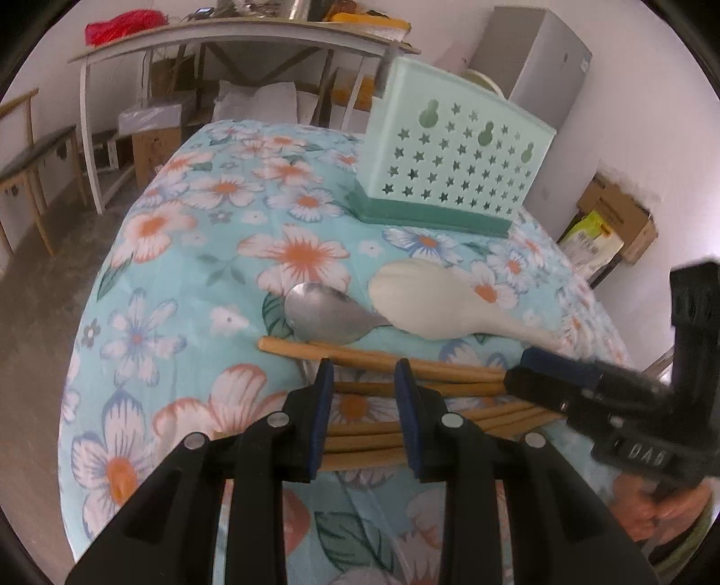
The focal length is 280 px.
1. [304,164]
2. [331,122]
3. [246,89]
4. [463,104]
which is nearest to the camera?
[463,104]

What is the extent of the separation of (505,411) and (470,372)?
3.1 centimetres

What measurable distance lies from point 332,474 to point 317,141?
1.204 feet

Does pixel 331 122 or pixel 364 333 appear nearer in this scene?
pixel 364 333

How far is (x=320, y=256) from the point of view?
0.172 m

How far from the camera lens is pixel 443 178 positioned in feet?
0.703

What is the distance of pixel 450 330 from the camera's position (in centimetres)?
16.2

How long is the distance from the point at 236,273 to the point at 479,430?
5.24 inches

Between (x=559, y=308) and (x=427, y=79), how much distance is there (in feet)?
0.749

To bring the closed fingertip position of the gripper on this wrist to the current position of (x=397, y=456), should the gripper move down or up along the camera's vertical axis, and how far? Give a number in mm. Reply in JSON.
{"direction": "down", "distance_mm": 25}

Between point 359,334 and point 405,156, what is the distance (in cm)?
14.5

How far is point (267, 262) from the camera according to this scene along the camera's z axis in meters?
0.152

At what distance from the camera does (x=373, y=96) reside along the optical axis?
0.597 feet

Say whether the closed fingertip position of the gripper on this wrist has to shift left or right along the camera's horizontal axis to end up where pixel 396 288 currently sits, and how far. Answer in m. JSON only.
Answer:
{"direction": "right", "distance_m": 0.023}

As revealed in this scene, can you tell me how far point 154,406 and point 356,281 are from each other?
5.11 inches

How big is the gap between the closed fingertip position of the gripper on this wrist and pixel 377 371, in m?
0.009

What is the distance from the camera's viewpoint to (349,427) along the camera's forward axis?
10.4cm

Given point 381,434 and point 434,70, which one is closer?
point 381,434

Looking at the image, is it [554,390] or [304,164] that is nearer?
[554,390]

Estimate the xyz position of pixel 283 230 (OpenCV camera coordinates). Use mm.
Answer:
(-52, -49, 176)

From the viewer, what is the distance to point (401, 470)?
0.095m

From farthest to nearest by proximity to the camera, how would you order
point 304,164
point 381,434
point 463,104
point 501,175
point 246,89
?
point 246,89 → point 304,164 → point 501,175 → point 463,104 → point 381,434

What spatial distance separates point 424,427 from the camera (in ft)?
0.249

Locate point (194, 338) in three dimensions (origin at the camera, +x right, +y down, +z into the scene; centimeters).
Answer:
(-7.5, 1.6, 10.8)

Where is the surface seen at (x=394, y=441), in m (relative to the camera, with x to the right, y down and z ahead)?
(0.014, 0.055, 0.101)

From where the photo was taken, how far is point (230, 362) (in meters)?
0.108

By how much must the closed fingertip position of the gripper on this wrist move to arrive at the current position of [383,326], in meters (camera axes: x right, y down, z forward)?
(0.013, -0.022, 0.021)
